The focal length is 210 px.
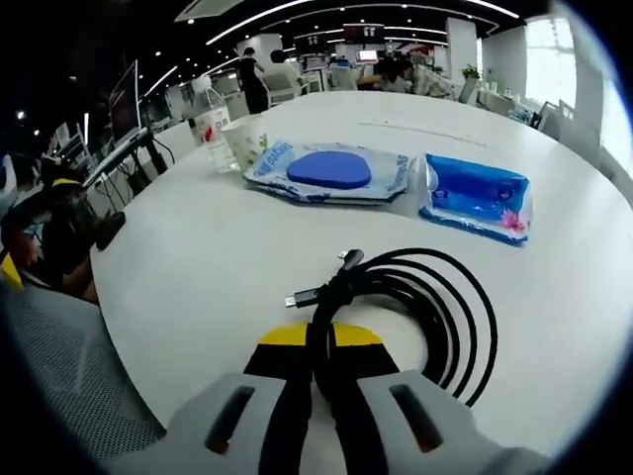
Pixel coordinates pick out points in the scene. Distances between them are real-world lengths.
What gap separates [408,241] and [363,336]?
4.32 inches

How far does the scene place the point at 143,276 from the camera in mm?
186

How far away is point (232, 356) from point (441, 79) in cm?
258.8

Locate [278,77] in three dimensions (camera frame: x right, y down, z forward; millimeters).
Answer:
(-556, -2055, 2162)

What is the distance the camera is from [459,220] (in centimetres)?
17.4

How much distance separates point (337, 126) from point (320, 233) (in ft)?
1.089

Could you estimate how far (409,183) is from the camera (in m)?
0.189

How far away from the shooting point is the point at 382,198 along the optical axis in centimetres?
20.1

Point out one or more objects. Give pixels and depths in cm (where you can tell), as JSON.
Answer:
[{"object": "white round table", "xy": [198, 267], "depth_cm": 18.5}, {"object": "small bottle", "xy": [210, 124], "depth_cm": 26.7}, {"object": "blue disc", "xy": [329, 170], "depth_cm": 25.0}, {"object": "blue packet", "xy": [477, 198], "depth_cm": 18.0}, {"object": "paper cup", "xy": [247, 139], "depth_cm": 26.9}, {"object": "coiled black cable", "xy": [420, 302]}]

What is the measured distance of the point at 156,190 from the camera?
367 mm

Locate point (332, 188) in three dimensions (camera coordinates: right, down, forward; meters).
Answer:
(0.014, -0.052, 0.239)

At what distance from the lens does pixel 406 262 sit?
0.480ft

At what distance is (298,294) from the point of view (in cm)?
13.3

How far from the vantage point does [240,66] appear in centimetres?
252.4

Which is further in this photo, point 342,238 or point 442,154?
point 442,154

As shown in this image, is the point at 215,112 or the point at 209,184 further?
the point at 209,184

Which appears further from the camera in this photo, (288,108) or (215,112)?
(288,108)

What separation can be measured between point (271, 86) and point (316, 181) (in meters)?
2.884
